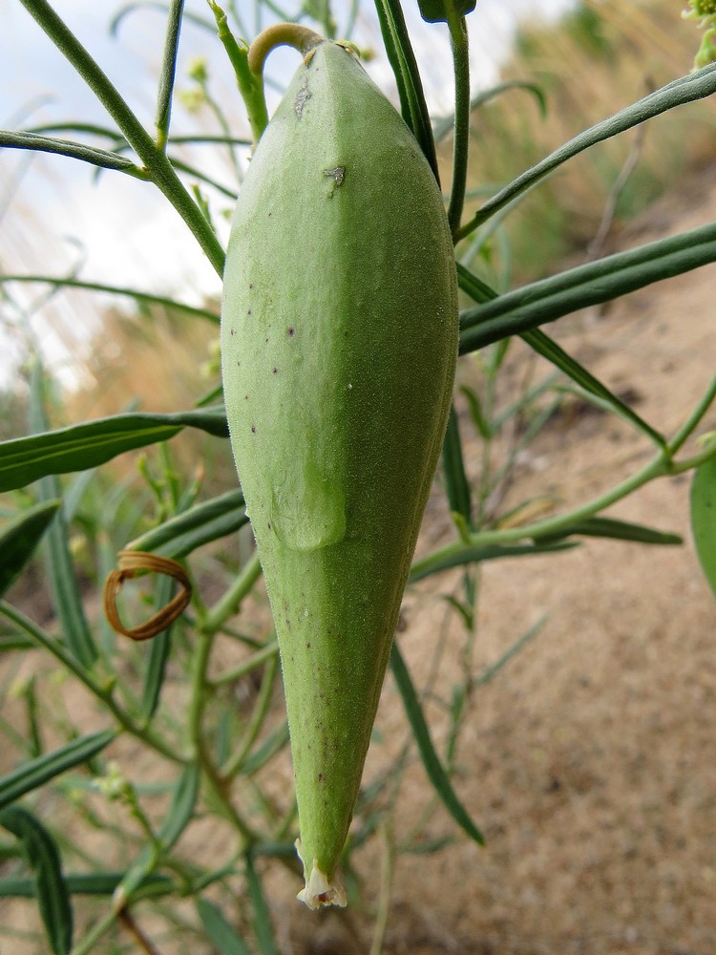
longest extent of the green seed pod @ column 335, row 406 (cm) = 6.2
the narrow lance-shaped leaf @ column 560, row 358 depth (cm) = 10.6
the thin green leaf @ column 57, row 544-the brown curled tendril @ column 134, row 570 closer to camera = brown curled tendril
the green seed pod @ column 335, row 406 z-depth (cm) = 7.0
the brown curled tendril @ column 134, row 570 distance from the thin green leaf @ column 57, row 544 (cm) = 5.1
